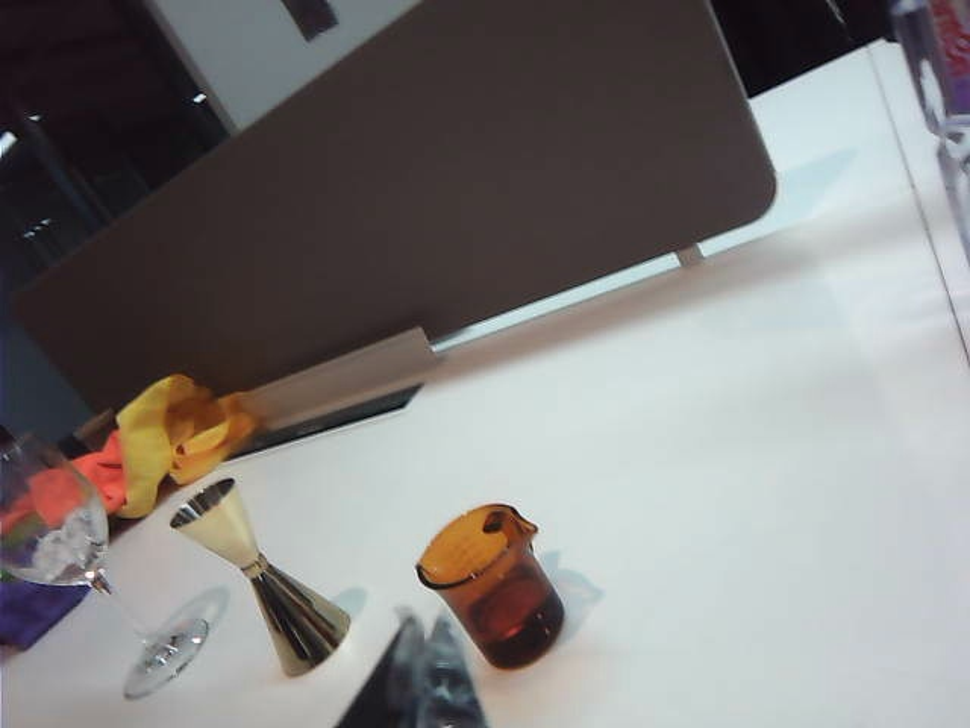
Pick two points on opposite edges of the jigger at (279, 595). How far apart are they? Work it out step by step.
Physical span ≈ 13.1 cm
Edges: (199, 493), (327, 657)
Span in pixels = sqrt((327 - 199)^2 + (657 - 493)^2) = 208 px
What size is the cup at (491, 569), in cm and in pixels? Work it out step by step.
Physical span ≈ 8.1 cm
Edges: (451, 521), (553, 642)
Span in pixels = sqrt((553 - 451)^2 + (642 - 521)^2) = 158 px
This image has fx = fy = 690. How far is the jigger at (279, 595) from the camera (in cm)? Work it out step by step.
Depth = focal length * physical span / span in pixels = 690 * 13.1 / 208 = 43.5 cm
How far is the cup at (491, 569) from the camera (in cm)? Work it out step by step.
Depth = focal length * physical span / span in pixels = 690 * 8.1 / 158 = 35.4 cm
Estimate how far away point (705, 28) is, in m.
0.579
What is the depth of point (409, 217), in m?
0.775
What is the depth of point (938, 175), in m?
0.591
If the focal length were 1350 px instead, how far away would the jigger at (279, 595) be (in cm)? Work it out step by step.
Depth = focal length * physical span / span in pixels = 1350 * 13.1 / 208 = 85.0 cm
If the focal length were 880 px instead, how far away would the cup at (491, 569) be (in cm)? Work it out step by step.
Depth = focal length * physical span / span in pixels = 880 * 8.1 / 158 = 45.1 cm
